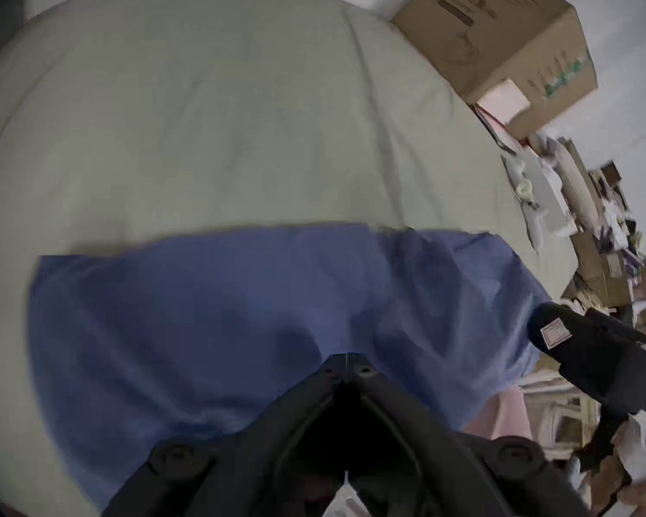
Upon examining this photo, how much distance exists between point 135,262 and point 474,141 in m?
0.579

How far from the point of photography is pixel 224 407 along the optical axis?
4.44 inches

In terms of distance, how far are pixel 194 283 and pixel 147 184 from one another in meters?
0.086

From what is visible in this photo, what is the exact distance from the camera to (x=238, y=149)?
182mm

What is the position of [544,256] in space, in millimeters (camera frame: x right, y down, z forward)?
(482, -2, 390)

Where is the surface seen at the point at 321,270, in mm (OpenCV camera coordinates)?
(-1, 8, 161)

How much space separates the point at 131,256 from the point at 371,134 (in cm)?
26.2

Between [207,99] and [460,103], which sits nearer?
[207,99]

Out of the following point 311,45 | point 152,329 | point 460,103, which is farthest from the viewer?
point 460,103

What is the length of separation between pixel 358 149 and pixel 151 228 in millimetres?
204

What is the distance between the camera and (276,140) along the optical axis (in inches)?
7.91

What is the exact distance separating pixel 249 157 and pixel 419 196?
0.593 ft

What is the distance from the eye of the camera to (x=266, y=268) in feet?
0.489

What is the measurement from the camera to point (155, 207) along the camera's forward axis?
142mm

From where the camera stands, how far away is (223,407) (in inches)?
4.43

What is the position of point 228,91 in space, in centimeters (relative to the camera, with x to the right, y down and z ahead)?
(-9.9, -16.7, 20.0)

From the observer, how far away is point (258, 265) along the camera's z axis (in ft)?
0.484

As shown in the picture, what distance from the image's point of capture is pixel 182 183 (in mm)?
155

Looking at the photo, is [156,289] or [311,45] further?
[311,45]

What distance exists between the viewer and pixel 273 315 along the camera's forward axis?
140mm

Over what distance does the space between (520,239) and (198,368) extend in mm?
496

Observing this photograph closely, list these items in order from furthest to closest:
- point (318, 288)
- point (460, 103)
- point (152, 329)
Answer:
1. point (460, 103)
2. point (318, 288)
3. point (152, 329)

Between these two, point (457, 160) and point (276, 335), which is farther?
point (457, 160)
